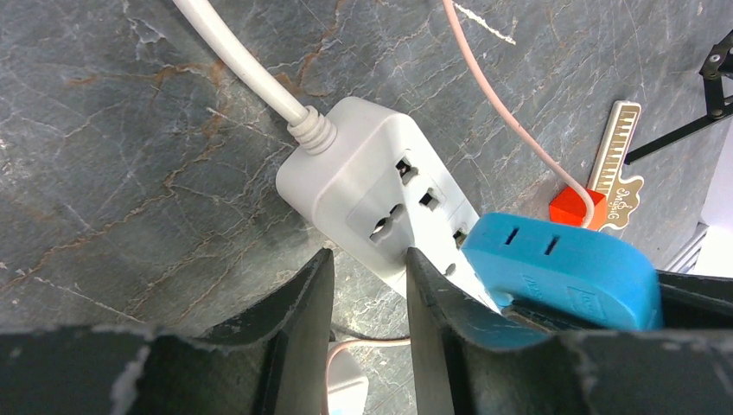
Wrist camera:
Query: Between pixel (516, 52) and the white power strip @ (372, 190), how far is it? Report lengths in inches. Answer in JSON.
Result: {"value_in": 4.5}
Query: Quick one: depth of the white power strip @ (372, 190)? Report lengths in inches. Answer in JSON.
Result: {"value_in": 4.9}
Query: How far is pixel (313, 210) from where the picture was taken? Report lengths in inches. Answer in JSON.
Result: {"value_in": 4.6}
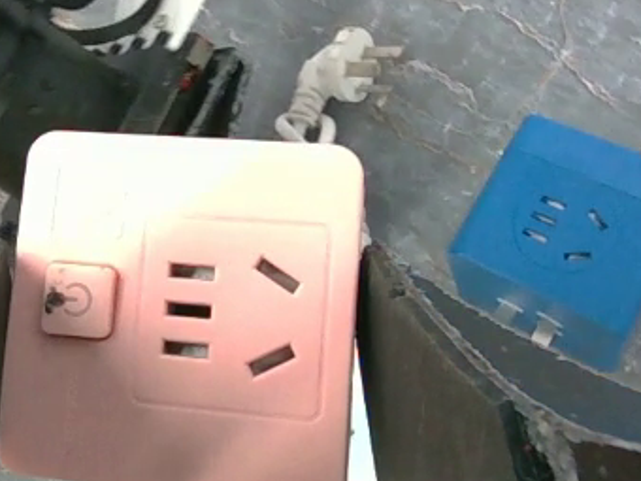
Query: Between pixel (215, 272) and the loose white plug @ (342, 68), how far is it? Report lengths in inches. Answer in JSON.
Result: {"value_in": 9.3}
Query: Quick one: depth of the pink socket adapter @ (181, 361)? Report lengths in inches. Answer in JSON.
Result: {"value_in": 5.3}
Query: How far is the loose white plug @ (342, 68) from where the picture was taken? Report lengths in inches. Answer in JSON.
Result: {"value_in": 14.1}
